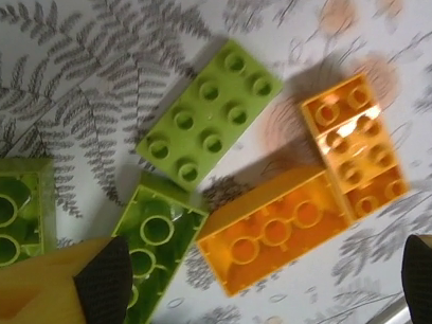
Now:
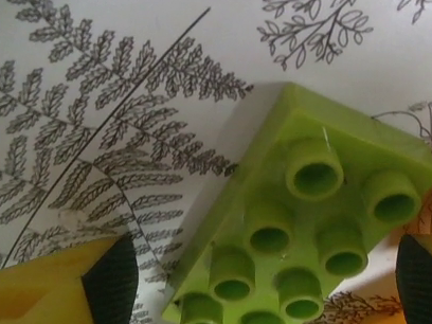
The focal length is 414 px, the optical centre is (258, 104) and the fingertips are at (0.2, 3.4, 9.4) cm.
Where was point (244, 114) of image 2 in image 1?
[206, 48]
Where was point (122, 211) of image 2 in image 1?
[133, 87]
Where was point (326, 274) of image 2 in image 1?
[229, 125]
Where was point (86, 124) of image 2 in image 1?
[138, 34]
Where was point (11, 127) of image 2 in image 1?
[104, 26]
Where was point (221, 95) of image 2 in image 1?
[200, 36]
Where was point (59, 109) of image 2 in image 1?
[130, 24]
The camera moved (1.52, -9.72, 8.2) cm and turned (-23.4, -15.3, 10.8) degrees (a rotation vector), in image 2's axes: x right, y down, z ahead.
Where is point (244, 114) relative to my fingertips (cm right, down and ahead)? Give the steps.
Match in image 1: (206, 48)
Lens distortion: small
Corrected for the turn = (206, 48) rotated by (23.4, 15.3, -10.8) degrees = (290, -143)
Shift in y = -143 - 114 = -257 px
Pixels from centre = -143 - 104 = -247 px
Depth = (focal length · move down - pixels from centre · move ahead) / shift = (414 · (-9.72) - (-247) · 8.2) / (-257) = (-4024.08 - (-2025.4)) / (-257) = -1998.68 / (-257) = 7.8 cm
Right of the camera = (x - centre x) · depth / focal length = (244 - 258) · 7.8 / 414 = -0.3 cm
Down from the camera = (y - centre y) · depth / focal length = (114 - 104) · 7.8 / 414 = 0.2 cm
From the fingertips = (right, down, depth) - fingertips = (-0.3, 0.2, 7.8) - (0.2, 3.4, 9.4) = (-0.5, -3.2, -1.6) cm
Is that point where the fingertips would close? no
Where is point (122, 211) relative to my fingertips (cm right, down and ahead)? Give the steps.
Match in image 1: (133, 87)
Lens distortion: small
Corrected for the turn = (133, 87) rotated by (23.4, 15.3, -10.8) degrees = (224, -75)
Shift in y = -75 - 211 = -286 px
Pixels from centre = -75 - 104 = -179 px
Depth = (focal length · move down - pixels from centre · move ahead) / shift = (414 · (-9.72) - (-179) · 8.2) / (-286) = (-4024.08 - (-1467.8)) / (-286) = -2556.28 / (-286) = 8.9 cm
Right of the camera = (x - centre x) · depth / focal length = (122 - 258) · 8.9 / 414 = -2.9 cm
Down from the camera = (y - centre y) · depth / focal length = (211 - 104) · 8.9 / 414 = 2.3 cm
From the fingertips = (right, down, depth) - fingertips = (-2.9, 2.3, 8.9) - (0.2, 3.4, 9.4) = (-3.1, -1.1, -0.5) cm
Is that point where the fingertips would close? maybe
